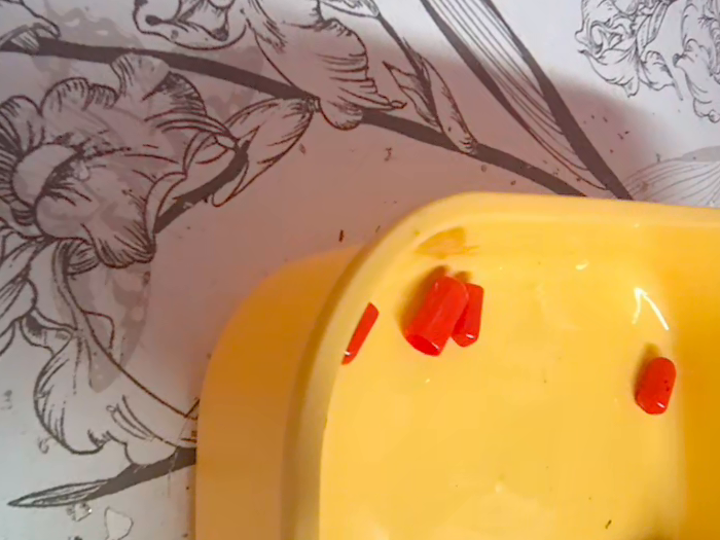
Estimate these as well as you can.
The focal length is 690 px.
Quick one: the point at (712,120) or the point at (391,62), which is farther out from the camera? point at (712,120)
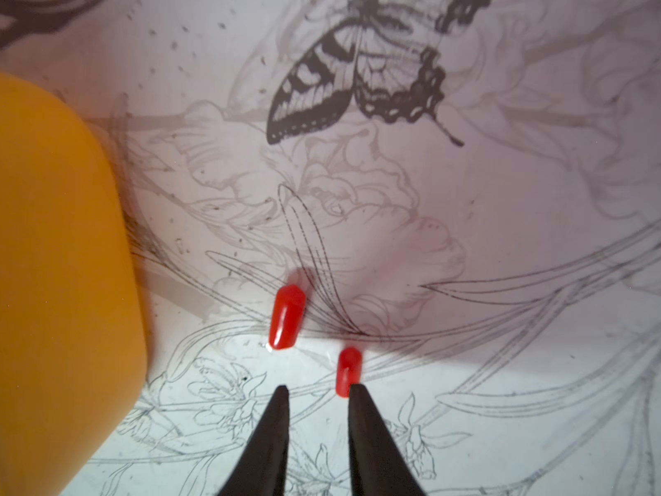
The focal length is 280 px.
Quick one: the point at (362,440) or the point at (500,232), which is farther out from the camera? point at (500,232)
